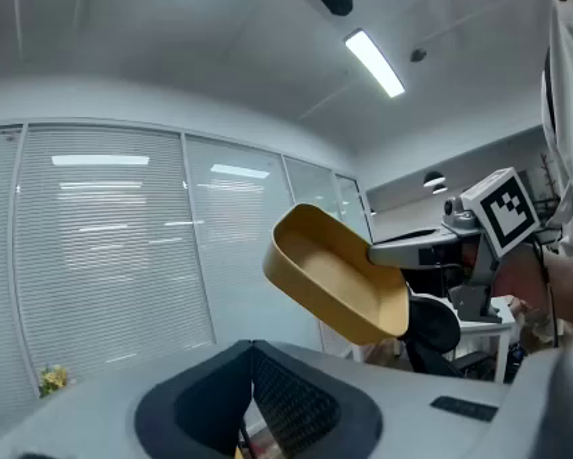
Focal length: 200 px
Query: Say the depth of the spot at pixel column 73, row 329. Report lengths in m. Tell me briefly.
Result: The spot at pixel column 73, row 329 has a depth from the camera of 0.586 m.
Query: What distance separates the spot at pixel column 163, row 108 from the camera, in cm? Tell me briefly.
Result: The spot at pixel column 163, row 108 appears at a camera distance of 121.3 cm.
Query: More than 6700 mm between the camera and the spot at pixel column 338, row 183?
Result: No.
